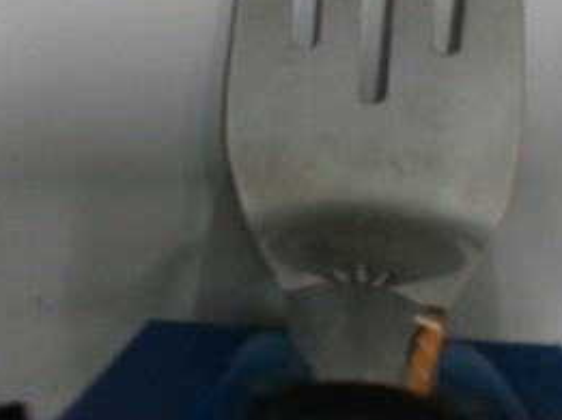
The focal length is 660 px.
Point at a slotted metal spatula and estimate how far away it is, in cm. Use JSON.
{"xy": [377, 80], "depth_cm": 8.9}
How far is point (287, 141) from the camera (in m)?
0.086
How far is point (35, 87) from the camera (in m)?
0.099
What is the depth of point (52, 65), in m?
0.100
